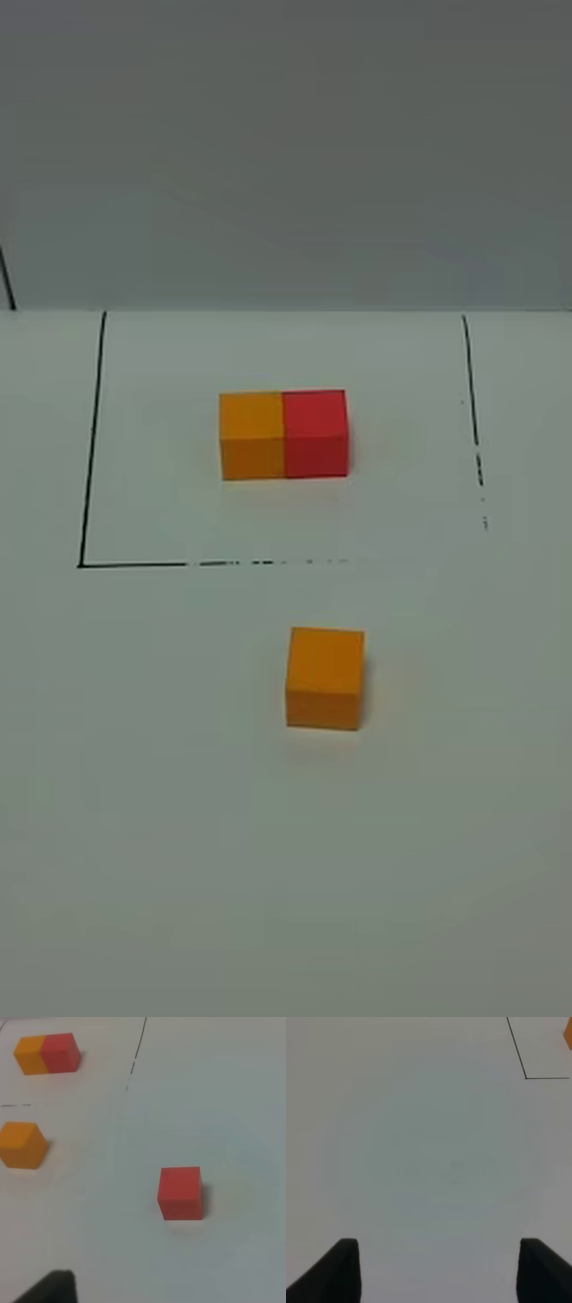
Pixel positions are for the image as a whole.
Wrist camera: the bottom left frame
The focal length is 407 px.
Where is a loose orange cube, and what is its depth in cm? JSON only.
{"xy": [19, 1144], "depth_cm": 46.8}
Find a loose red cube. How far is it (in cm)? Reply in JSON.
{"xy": [180, 1193], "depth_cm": 39.4}
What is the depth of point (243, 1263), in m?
0.383
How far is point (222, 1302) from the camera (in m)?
0.362
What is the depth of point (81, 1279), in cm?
39.3
